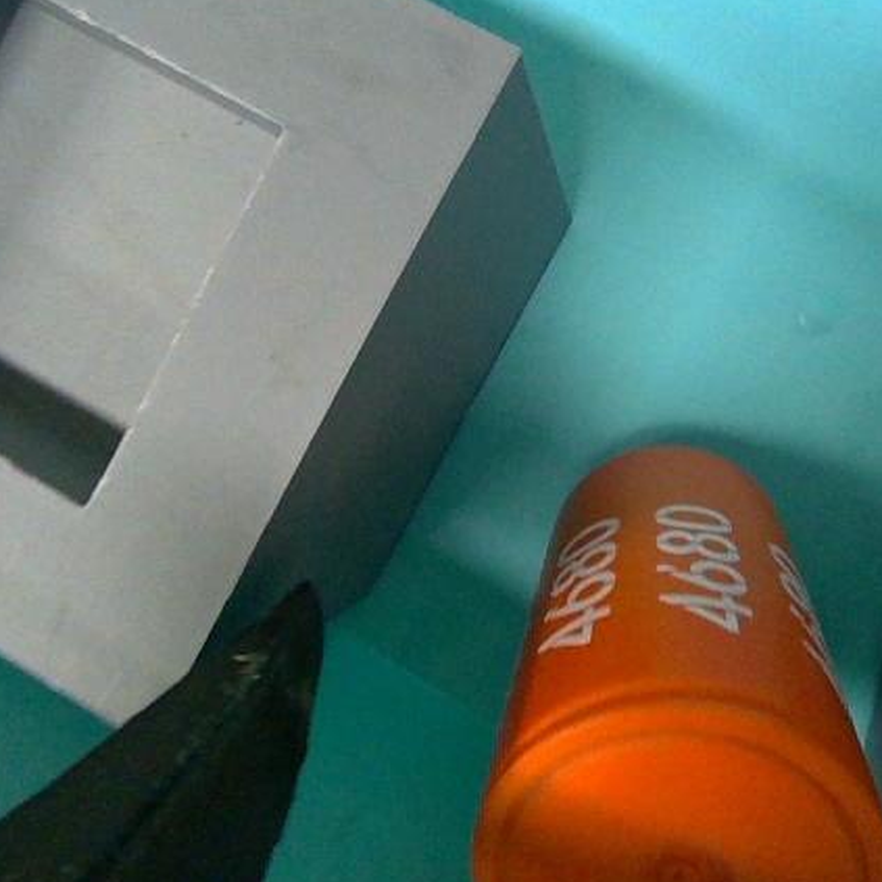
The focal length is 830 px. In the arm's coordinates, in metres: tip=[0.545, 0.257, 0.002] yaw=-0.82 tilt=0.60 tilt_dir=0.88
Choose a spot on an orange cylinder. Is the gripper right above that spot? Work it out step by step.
Orange cylinder: pixel (693, 709)
Where the gripper would land: (623, 604)
Gap right in the image ~ 0.007 m
Gap up in the image ~ -0.006 m
Image right, in the arm's axes = (cos(yaw), sin(yaw)) = (cos(-0.82), sin(-0.82)) = (0.682, -0.731)
Image up, in the arm's axes = (-sin(yaw), cos(yaw)) = (0.731, 0.682)
Move = gap right * image right + gap up * image up = 0.007 * (0.682, -0.731) + (-0.006) * (0.731, 0.682) = (0.000, -0.009) m
New position = tip + move = (0.545, 0.257) + (0.000, -0.009) = (0.545, 0.248) m
Length of the move = sqrt(0.000**2 + (-0.009)**2) = 0.009 m
Lined up (within 0.02 m)? 0.009 < 0.02, so yes
